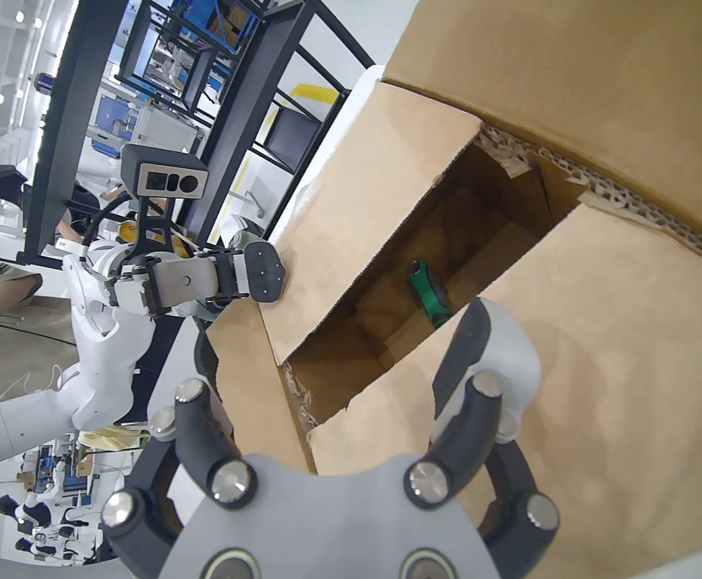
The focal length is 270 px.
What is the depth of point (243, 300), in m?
0.298
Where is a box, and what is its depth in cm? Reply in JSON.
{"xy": [486, 121], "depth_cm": 14.4}
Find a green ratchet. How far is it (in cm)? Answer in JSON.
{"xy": [425, 282], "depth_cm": 29.6}
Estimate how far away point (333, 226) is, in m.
0.218
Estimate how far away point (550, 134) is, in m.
0.115
